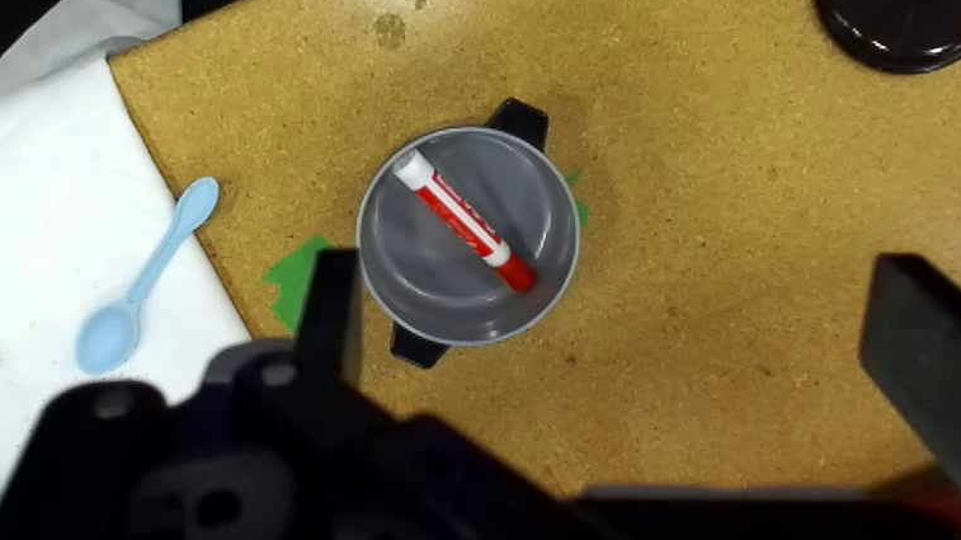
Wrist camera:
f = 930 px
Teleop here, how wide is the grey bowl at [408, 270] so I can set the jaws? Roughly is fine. It's about 13 centimeters across.
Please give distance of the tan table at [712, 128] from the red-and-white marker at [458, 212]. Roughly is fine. 17 centimeters or so.
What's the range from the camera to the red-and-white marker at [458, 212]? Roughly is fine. Somewhere near 52 centimeters.
